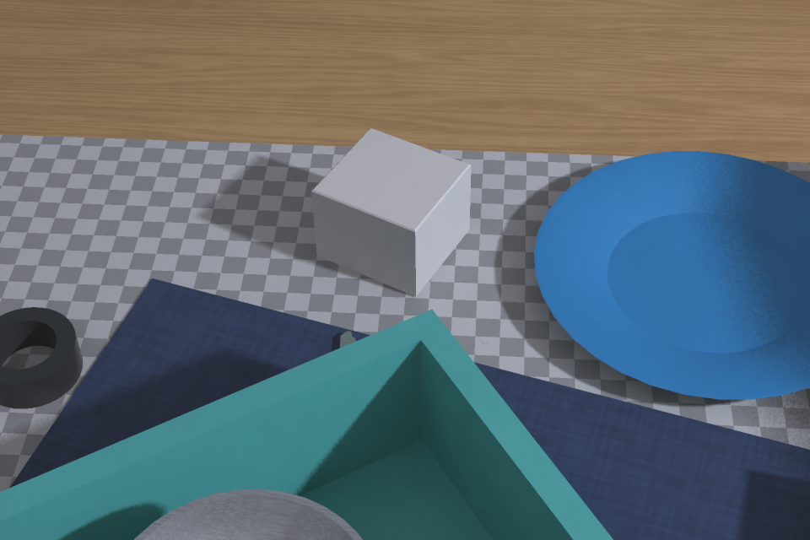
[request] the box at (392, 210) vs the surface at (226, 429), which is further away
Return JSON.
[reply] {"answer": "box at (392, 210)"}
[request] the plate at (685, 272) vs the surface at (796, 507), which is further away
Return JSON.
[reply] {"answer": "plate at (685, 272)"}
[request] the surface at (125, 427) vs the surface at (137, 439), which is further away
Return JSON.
[reply] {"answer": "surface at (125, 427)"}
[request] the surface at (258, 153) vs the surface at (213, 392), which is further away
Return JSON.
[reply] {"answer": "surface at (258, 153)"}
[request] Estimate depth: the surface at (276, 366). Report lengths in centimetres. Return JSON.
[reply] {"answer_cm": 67.6}
[request] Determine the distance from the plate at (685, 272) to the surface at (137, 439). Report lengths in centimetres. Return JSON.
[reply] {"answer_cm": 31.3}
